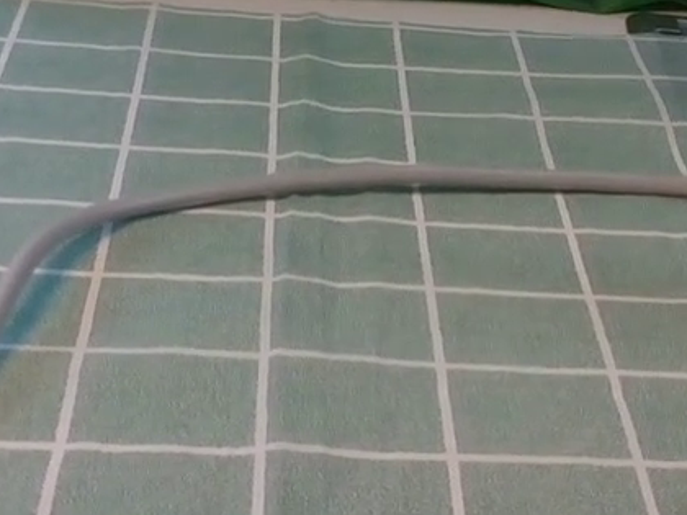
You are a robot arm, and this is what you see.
measured depth of the spot at pixel (92, 345) ... 405 mm
distance camera to the spot at pixel (226, 159) ... 505 mm
the spot at pixel (483, 389) depth value ... 396 mm
